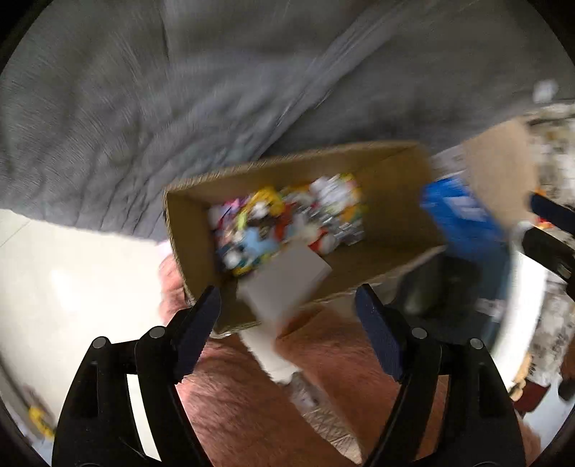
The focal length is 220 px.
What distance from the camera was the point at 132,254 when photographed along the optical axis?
513mm

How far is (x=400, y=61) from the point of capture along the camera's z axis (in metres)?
0.110

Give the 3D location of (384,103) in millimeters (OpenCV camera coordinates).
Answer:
(96, -131, 181)

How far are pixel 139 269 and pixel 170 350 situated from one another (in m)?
0.600

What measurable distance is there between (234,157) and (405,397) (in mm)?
232

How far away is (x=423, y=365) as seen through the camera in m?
0.052

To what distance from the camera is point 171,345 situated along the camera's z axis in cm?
6.4

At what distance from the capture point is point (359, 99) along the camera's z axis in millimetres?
168

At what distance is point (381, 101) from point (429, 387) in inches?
8.83

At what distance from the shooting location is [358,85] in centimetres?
14.5

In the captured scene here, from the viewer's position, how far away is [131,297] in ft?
1.693

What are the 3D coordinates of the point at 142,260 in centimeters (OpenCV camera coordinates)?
(-41.4, 7.5, 52.2)

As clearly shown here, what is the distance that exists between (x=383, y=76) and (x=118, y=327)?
33.23 inches

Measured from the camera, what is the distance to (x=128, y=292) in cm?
51.3

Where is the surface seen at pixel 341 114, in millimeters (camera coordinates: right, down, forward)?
(52, -118, 192)

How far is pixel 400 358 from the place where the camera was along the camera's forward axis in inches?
2.40
